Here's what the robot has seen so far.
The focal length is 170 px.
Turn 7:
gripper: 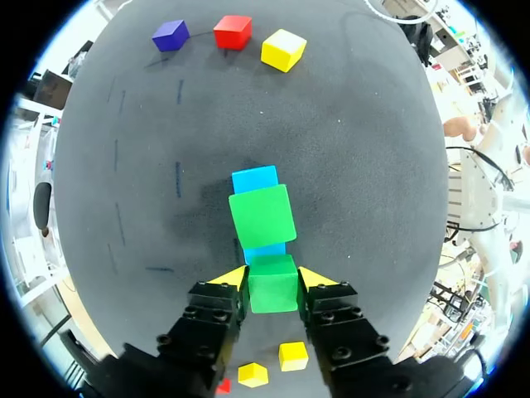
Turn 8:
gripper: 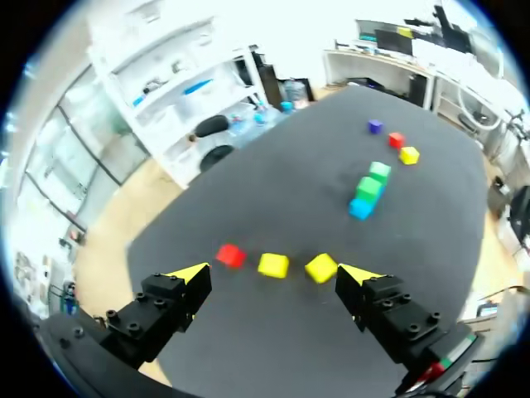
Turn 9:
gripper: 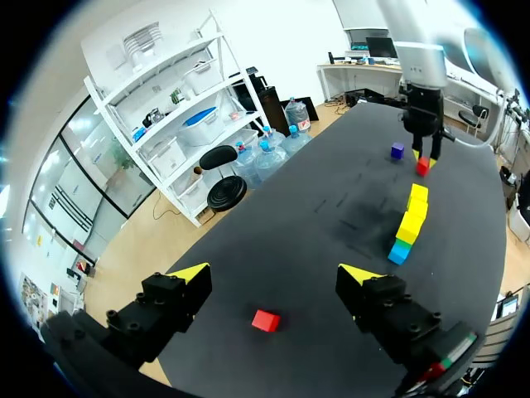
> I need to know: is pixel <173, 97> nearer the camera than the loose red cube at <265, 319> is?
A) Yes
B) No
B)
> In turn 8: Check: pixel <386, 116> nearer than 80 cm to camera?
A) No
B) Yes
B)
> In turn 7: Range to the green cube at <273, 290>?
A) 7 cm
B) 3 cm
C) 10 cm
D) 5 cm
C)
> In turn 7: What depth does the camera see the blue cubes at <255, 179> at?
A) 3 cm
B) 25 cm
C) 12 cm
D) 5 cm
C)
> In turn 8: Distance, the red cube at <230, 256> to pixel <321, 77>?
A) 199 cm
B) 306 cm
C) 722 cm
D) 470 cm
B)
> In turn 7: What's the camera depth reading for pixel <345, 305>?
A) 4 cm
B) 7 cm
B)
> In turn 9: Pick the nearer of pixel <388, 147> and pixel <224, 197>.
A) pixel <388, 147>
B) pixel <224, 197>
A)
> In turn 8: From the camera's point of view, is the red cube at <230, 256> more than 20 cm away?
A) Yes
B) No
A)
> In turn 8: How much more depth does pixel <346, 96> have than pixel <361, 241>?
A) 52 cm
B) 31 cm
B)
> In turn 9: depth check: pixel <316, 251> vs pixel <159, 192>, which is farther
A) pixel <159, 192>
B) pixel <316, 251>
A)
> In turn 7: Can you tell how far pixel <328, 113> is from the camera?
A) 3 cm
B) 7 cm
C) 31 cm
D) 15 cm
D)
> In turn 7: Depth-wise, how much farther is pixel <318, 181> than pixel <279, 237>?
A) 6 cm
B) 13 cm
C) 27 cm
A)
